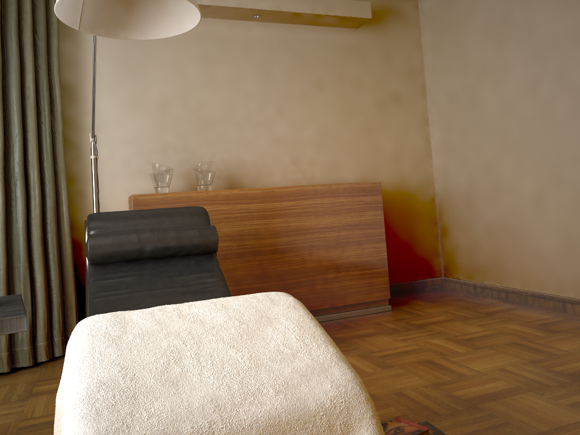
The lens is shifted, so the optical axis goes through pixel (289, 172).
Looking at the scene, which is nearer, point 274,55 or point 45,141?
point 45,141

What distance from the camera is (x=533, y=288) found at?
329 centimetres

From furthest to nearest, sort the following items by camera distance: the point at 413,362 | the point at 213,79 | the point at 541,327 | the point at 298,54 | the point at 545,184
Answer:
the point at 298,54 > the point at 213,79 > the point at 545,184 > the point at 541,327 > the point at 413,362

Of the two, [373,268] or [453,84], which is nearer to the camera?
[373,268]

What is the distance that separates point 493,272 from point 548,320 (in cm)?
73

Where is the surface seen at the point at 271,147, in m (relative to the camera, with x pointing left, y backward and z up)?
(0.14, -3.71, 0.19)

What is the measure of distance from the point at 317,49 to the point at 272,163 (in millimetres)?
990

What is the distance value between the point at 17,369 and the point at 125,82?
1.83 m

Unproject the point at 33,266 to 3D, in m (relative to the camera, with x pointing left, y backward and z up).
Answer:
(1.41, -2.75, -0.52)

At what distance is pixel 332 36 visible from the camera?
13.1ft

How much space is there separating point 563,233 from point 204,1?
9.01 feet

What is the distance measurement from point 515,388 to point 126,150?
8.56 feet

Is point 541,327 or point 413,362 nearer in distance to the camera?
point 413,362

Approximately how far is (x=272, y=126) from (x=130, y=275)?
1855mm

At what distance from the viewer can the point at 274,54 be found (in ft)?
12.4

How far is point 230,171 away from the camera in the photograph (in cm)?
359

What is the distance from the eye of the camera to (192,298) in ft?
6.77

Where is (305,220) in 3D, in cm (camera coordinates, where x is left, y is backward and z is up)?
(-10, -328, -32)

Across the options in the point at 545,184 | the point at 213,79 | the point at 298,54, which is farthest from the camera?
the point at 298,54

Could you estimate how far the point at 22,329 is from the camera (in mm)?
1351

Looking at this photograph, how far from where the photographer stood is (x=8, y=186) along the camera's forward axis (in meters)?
2.71

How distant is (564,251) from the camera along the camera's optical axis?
3.07m

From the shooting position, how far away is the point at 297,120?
12.5 ft
